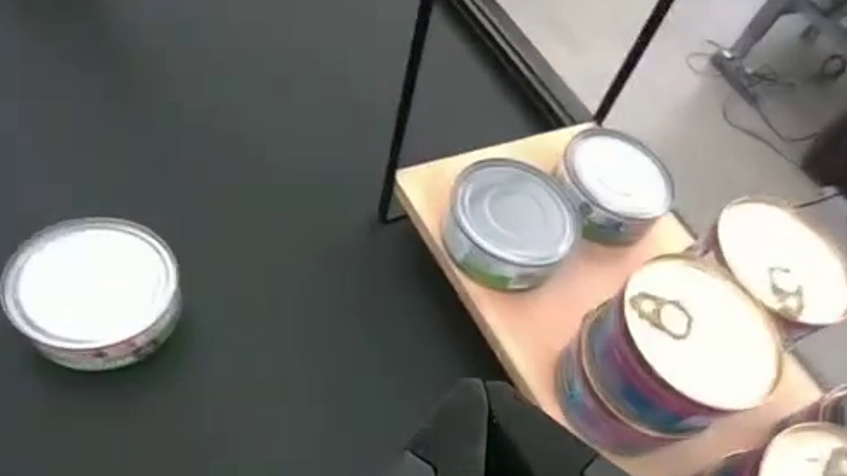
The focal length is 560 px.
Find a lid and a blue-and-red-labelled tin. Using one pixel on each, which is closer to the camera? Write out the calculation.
Lid: pixel (509, 207), depth ≈ 35.3 cm
Blue-and-red-labelled tin: pixel (682, 338), depth ≈ 26.3 cm
Compare the depths: 26.3 < 35.3
Closer to the camera: blue-and-red-labelled tin
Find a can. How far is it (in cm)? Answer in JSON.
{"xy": [88, 290], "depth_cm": 30.4}
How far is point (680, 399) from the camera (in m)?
0.252
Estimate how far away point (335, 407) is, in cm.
33.8
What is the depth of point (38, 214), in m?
0.354
